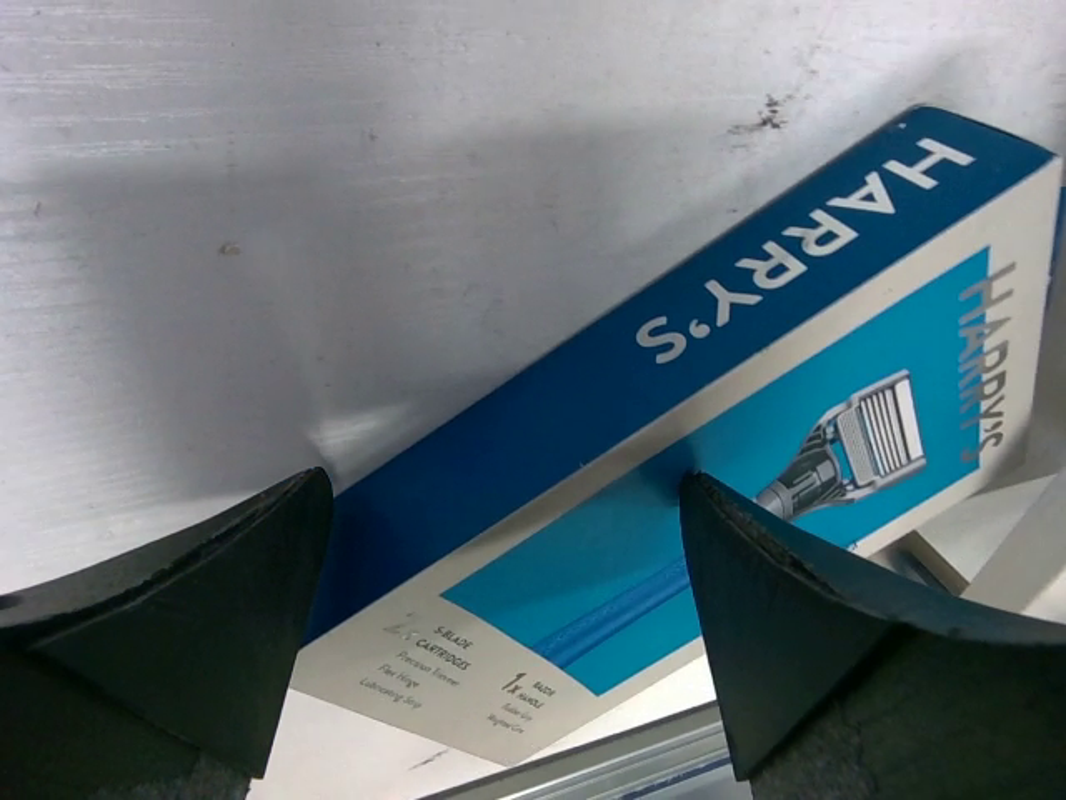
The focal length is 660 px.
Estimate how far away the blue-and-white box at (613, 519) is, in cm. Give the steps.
Actual size: about 18.6 cm
Edge pixels: (339, 704), (1053, 225)
Size in the image = sqrt((1053 - 339)^2 + (704 - 225)^2) = 860 px
Distance = focal length * actual size / size in the image = 660 * 18.6 / 860 = 14.3 cm
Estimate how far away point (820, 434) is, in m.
0.151
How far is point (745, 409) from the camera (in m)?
0.135
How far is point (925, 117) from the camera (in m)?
0.139
